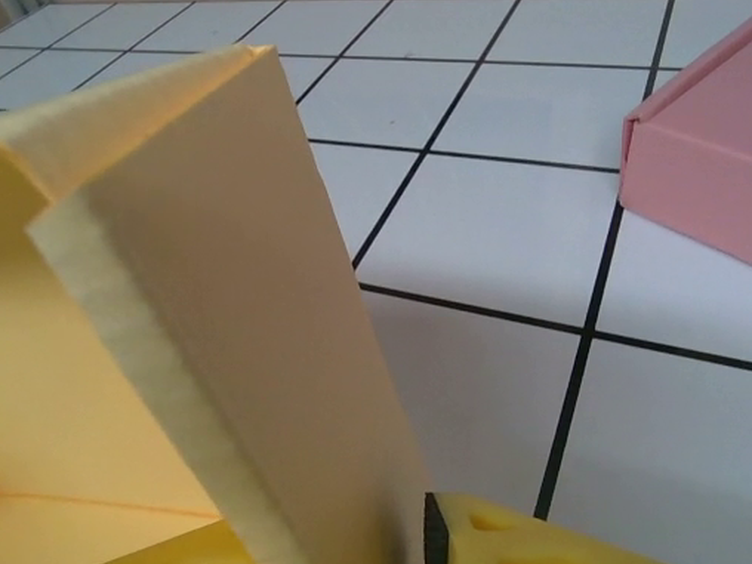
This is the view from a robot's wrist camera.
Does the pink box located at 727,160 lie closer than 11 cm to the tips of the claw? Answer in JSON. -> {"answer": false}
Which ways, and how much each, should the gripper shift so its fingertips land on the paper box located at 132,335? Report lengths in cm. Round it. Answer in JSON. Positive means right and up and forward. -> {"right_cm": -2, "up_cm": 5, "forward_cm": -3}
